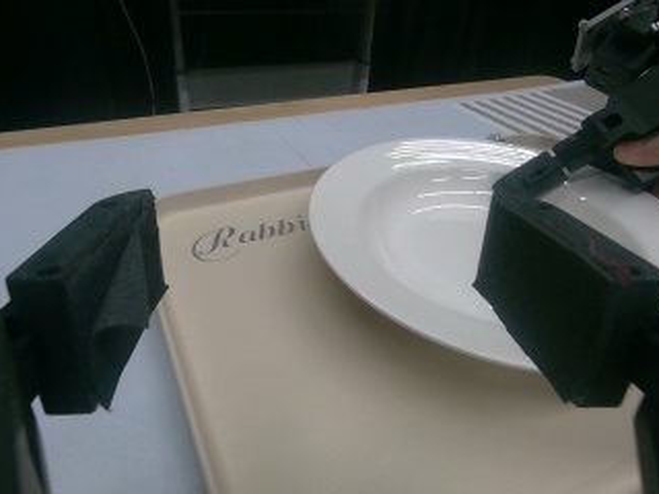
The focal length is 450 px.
Q: Give me the range from the camera to the spot at pixel (427, 95).
A: approximately 58.0 centimeters
Q: I'm trying to figure out if the spot at pixel (627, 443) or the spot at pixel (622, 33) is closer to the camera. Which?
A: the spot at pixel (627, 443)
Q: I need to know which of the spot at pixel (101, 138) and the spot at pixel (402, 357) is farther from the camera.
A: the spot at pixel (101, 138)
